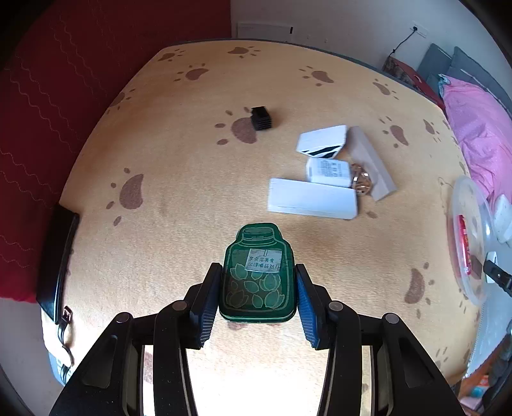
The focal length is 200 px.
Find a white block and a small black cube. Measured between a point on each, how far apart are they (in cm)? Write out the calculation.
White block: pixel (290, 197), depth ~ 18.4 cm
Small black cube: pixel (260, 119), depth ~ 20.3 cm
Offset in the image plane ~ 9.6 cm
Depth offset = 20.3 - 18.4 = 1.9 cm
Straight-line distance = sqrt(offset in the image plane**2 + depth offset**2) = sqrt(9.6**2 + 1.9**2) = 9.8 cm
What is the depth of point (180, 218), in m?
0.189
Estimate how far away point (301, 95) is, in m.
0.250
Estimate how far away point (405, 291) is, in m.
0.171
